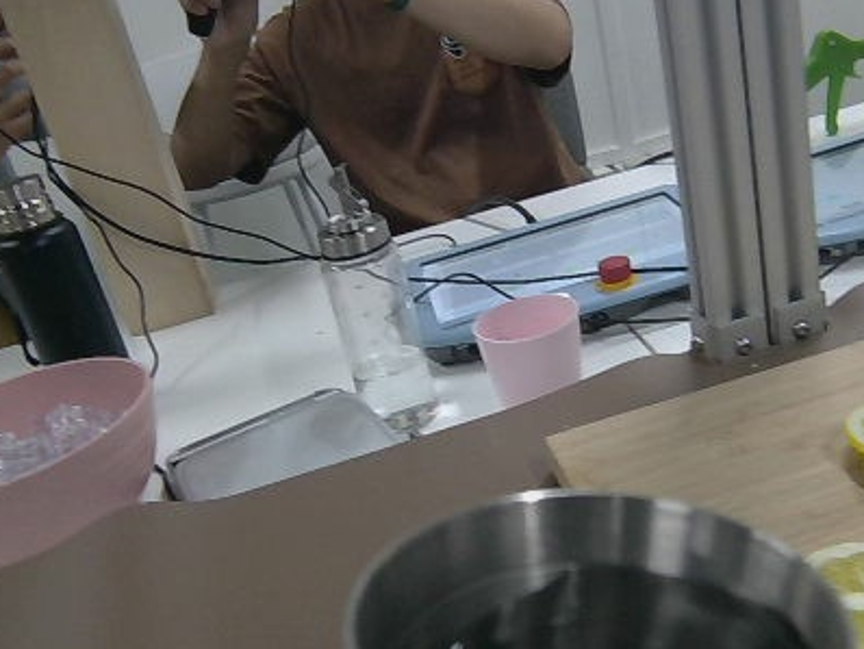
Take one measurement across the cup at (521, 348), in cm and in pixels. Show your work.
Actual span ≈ 6.8 cm
Opposite edges: (485, 361), (577, 330)
Apparent span = √((577 - 485)² + (361 - 330)²) = 97 px
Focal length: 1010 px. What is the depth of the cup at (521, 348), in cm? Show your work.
Depth = focal length × actual span / apparent span = 1010 × 6.8 / 97 = 70.8 cm
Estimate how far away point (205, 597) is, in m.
0.458
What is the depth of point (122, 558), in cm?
50.0
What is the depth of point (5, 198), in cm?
83.3
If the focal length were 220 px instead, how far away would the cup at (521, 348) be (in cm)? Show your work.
Depth = focal length × actual span / apparent span = 220 × 6.8 / 97 = 15.4 cm
